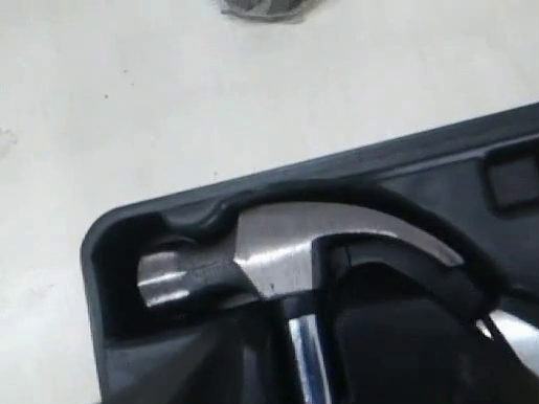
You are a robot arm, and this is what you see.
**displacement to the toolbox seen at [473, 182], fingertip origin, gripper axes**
Right by 1.5 inches; up by 1.4 inches; forward by 1.5 inches

